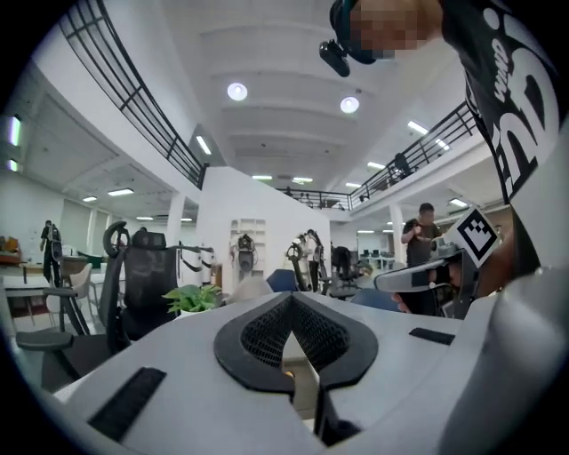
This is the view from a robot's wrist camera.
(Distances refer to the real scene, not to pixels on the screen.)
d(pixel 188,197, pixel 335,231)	580.6 centimeters
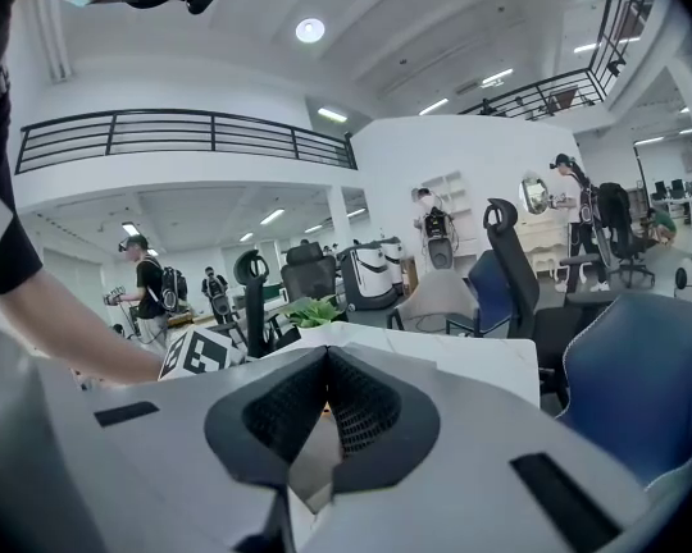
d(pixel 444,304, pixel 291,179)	289.8 centimeters
